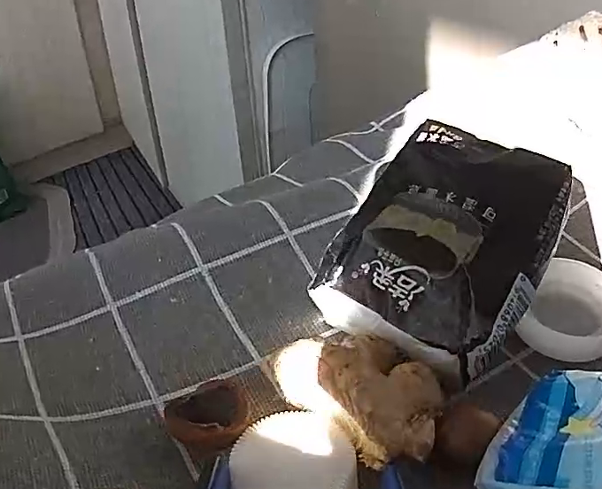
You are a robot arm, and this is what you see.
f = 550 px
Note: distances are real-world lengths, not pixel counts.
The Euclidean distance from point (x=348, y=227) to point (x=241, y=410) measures 0.062 m.
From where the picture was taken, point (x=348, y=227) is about 0.161 m away.
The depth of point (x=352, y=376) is 0.128 m.
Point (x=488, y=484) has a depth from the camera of 0.100 m.
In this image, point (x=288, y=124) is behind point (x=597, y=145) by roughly 0.343 m.
